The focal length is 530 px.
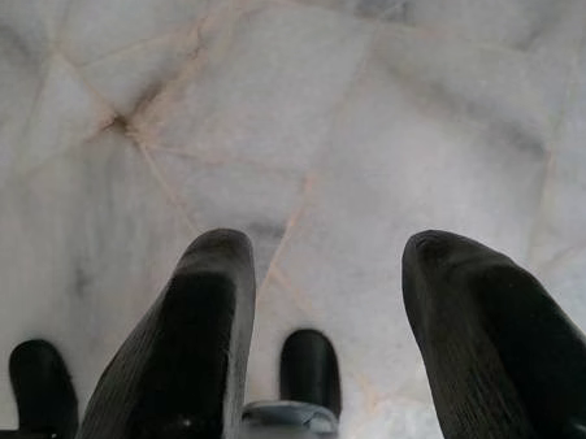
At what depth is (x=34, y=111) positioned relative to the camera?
2.275 ft

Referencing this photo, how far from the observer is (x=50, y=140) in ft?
2.25

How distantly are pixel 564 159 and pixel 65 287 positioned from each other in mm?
662

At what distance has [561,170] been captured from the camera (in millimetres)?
687

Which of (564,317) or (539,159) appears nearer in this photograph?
(564,317)

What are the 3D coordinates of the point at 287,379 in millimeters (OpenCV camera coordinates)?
(-8, 192, 628)

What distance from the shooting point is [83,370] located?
649 mm

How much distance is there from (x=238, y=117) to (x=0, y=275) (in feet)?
1.25

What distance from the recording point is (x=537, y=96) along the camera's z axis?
0.70m

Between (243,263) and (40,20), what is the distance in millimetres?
787

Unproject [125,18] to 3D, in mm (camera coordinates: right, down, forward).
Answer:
(-236, -282, 712)

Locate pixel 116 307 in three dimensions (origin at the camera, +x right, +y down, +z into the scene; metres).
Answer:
(-0.230, 0.113, 0.659)

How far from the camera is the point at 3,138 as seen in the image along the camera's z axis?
688 millimetres

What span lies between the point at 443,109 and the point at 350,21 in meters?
0.17

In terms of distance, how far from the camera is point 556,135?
0.69m

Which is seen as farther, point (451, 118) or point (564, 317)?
point (451, 118)

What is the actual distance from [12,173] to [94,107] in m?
0.14

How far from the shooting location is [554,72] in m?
0.70

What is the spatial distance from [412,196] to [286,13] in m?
0.30

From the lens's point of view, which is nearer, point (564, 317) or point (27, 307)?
point (564, 317)

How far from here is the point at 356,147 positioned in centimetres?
68.9
